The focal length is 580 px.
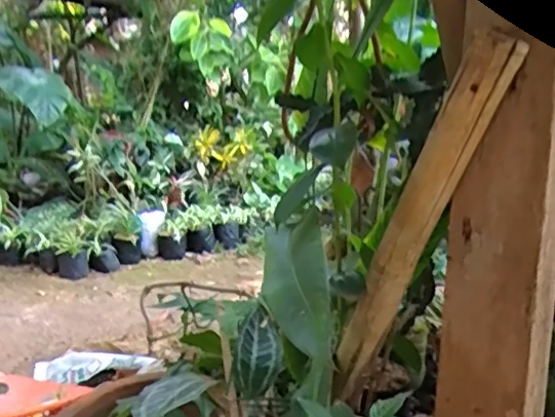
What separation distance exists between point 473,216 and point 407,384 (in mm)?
677

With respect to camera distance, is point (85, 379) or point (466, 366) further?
point (85, 379)

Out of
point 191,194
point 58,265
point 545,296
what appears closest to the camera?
point 545,296

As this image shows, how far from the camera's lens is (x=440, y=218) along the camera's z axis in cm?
70.6

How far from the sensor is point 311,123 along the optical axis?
2.487 feet

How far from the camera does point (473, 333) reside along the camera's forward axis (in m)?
0.693

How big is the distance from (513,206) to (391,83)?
210mm

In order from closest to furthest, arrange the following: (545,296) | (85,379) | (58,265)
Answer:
(545,296)
(85,379)
(58,265)

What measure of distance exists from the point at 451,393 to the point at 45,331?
57.14 inches

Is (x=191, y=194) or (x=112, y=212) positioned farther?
(x=191, y=194)

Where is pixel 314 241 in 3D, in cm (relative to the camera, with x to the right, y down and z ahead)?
(4.1, 3.7, 64.3)

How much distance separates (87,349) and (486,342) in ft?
3.961

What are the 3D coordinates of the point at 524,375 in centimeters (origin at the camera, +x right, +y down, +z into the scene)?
(27.8, 18.7, 65.3)

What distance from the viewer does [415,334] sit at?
1379 millimetres

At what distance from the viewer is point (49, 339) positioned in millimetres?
1792

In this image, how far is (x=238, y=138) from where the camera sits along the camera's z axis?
9.599 ft

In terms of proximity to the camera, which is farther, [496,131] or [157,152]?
[157,152]

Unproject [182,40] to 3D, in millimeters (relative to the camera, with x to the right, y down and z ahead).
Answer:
(-460, -808, 2793)

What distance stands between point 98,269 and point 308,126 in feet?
5.994

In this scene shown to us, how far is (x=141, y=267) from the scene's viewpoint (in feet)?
8.051

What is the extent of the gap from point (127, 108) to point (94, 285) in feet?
3.128

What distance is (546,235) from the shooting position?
63.1 cm

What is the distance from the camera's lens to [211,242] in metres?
2.673
